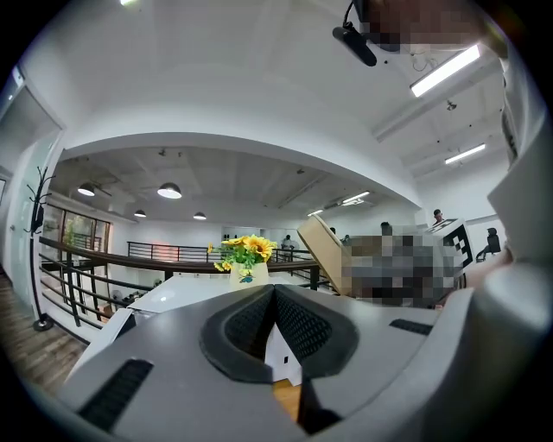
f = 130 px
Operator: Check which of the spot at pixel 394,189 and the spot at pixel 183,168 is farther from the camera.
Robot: The spot at pixel 183,168
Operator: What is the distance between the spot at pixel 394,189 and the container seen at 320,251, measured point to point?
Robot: 10.1 ft
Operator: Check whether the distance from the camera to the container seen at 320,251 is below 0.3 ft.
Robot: No
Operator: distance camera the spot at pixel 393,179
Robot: 7.0 ft
